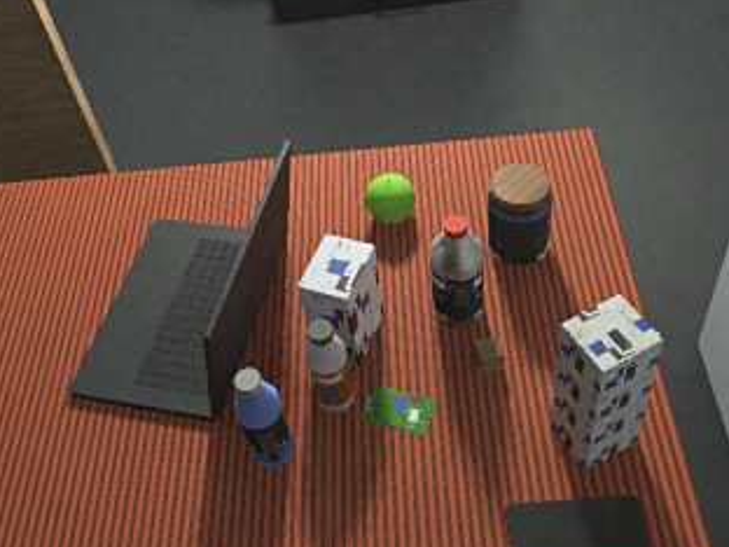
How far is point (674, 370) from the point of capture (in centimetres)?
191.4

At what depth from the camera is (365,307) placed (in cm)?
116.8

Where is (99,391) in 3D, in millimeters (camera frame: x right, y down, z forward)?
(-360, 160, 1206)

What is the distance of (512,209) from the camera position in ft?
3.911

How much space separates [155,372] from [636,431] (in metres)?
0.626

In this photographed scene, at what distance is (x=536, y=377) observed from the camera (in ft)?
3.825

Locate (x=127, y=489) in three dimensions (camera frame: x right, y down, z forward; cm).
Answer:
(-29.9, 27.2, 112.4)

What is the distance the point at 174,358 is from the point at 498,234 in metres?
0.481

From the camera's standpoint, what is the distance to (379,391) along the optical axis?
1.175 m

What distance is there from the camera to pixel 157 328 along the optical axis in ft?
4.146

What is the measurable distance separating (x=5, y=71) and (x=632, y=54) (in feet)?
5.602

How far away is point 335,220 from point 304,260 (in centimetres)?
8.8

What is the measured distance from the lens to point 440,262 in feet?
3.723

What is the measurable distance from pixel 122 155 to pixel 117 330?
1.373 metres

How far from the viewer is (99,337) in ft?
4.147

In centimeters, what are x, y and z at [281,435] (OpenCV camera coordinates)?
(-10.0, 19.6, 108.2)

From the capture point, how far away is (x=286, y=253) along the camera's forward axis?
1.343 meters
